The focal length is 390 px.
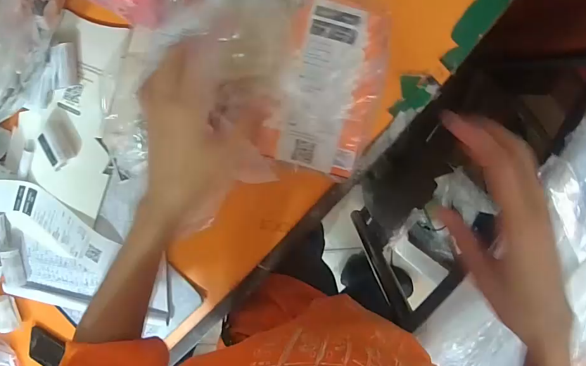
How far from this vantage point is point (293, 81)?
357 mm

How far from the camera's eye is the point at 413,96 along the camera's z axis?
0.431 metres

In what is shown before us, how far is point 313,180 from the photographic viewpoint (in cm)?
45.5

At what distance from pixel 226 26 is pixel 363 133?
0.168 m

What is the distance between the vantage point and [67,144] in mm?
443

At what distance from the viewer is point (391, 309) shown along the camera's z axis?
627 mm

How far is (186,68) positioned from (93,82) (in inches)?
8.96

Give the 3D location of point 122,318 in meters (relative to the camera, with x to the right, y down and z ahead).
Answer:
(-0.161, 0.130, 0.332)

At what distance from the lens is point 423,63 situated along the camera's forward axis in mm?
415

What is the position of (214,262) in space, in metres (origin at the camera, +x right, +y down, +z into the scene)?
(-0.099, 0.101, 0.485)

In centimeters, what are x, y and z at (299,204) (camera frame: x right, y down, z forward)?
(0.8, 2.5, 45.9)

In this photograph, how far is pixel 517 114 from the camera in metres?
0.877

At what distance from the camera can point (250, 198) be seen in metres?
0.456

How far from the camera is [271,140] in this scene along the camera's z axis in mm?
365

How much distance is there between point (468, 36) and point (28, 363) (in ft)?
2.752
